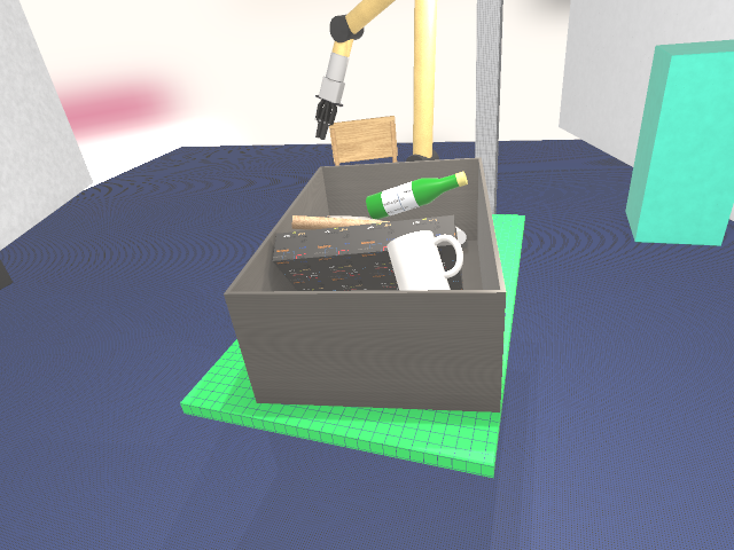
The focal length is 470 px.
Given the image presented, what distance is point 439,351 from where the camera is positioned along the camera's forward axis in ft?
2.25

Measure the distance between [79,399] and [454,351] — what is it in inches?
87.10

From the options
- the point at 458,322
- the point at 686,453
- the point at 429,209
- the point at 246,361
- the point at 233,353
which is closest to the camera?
the point at 458,322

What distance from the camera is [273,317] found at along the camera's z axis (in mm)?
701

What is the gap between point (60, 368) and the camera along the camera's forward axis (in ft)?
8.11

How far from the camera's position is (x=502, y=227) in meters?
1.29

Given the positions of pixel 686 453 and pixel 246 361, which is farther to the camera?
pixel 686 453

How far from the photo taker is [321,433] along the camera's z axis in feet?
2.42

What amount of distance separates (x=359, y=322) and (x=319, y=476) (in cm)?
126.0

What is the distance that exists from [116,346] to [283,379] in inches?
87.31

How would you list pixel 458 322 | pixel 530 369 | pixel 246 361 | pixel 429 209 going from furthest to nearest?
pixel 530 369
pixel 429 209
pixel 246 361
pixel 458 322

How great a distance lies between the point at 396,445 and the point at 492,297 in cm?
26.3

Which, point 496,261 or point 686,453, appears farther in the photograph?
point 686,453

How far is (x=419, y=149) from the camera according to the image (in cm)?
125.6

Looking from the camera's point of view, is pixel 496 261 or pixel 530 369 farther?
pixel 530 369

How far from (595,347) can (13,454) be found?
8.481ft

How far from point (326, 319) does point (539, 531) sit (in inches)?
48.66

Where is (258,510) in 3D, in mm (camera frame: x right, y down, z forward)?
(-377, 819, 1640)

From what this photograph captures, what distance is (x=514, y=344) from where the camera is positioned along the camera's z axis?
225.9cm

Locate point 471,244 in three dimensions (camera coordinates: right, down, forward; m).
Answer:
(0.270, -0.078, 1.214)

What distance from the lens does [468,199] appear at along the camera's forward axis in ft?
3.87

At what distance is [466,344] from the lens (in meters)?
0.67

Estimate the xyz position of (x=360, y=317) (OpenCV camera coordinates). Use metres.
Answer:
(-0.009, 0.062, 0.677)
